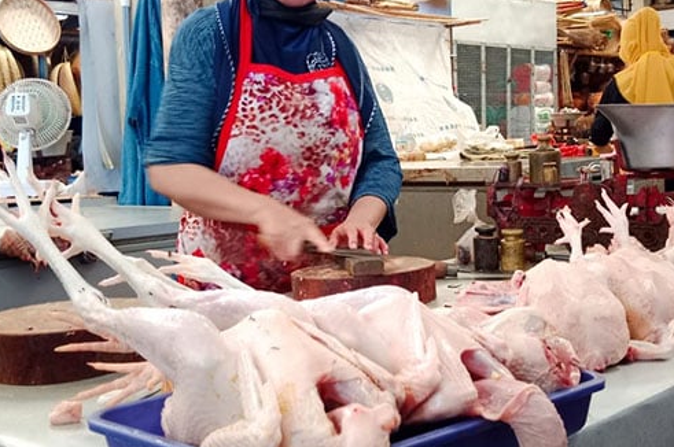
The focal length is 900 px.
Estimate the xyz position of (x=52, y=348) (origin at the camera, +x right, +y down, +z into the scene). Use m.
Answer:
(-0.51, 0.23, 1.68)

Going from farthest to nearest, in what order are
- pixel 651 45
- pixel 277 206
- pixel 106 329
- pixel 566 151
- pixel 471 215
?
pixel 566 151, pixel 651 45, pixel 471 215, pixel 277 206, pixel 106 329

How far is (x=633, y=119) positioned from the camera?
2.77 metres

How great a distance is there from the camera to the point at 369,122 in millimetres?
2721

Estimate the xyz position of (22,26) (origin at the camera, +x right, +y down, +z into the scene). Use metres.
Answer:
(-2.71, -1.71, 7.94)

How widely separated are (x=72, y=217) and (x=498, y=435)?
2.11ft

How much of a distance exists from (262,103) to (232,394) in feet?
4.90

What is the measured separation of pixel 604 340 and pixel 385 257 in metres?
0.61

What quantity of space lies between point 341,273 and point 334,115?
0.76m

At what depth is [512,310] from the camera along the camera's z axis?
4.77 feet

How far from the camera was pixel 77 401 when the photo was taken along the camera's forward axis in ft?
4.78

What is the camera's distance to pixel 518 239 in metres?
2.81

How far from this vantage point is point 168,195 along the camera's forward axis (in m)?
2.37

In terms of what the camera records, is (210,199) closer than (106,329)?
No

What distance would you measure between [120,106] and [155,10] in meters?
0.87

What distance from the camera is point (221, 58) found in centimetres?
242

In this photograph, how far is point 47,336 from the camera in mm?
1670

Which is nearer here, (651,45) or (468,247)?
(468,247)

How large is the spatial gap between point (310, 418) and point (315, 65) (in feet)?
5.58

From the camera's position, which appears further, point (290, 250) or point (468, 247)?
point (468, 247)

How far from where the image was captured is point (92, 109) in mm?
5704

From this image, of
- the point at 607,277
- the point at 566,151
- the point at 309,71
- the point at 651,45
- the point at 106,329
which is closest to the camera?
the point at 106,329

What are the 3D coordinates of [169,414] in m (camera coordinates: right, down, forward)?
(-0.20, 0.23, 1.09)
